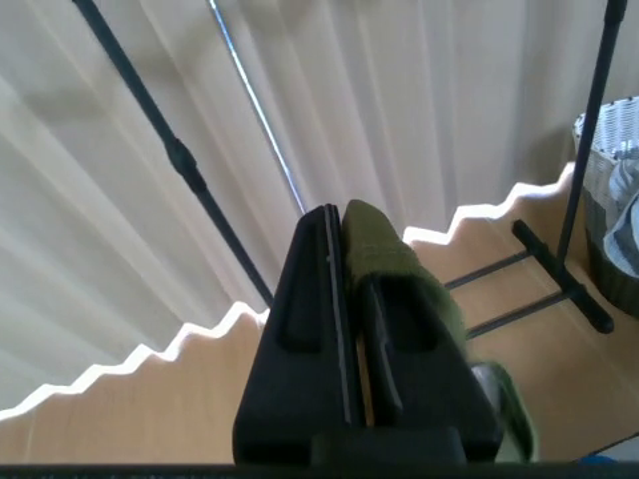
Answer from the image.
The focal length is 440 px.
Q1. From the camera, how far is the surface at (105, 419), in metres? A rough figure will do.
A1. 1.33 metres.

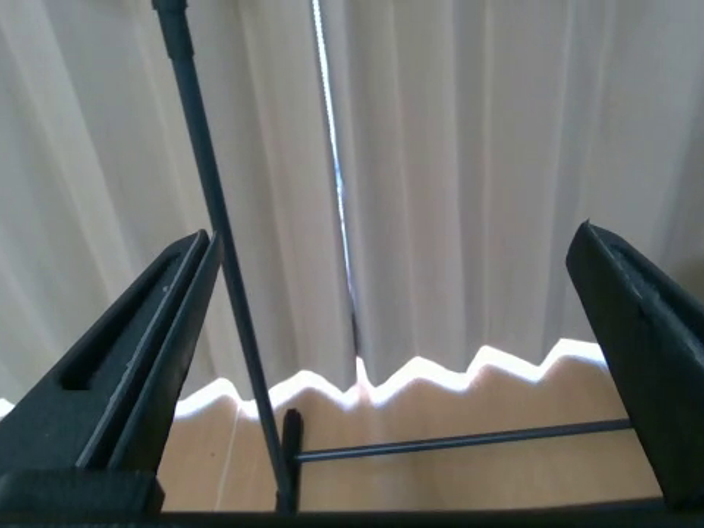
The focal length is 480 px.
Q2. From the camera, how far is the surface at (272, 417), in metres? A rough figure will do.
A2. 0.75 metres.

